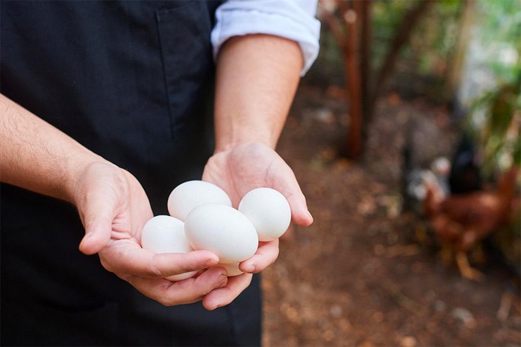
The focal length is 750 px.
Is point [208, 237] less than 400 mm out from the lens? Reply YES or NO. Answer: NO
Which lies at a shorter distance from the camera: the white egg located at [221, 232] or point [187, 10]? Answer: the white egg located at [221, 232]
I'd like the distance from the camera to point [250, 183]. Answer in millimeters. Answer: 599 mm from the camera.
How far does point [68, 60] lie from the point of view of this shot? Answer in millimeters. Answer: Depth: 597 mm.
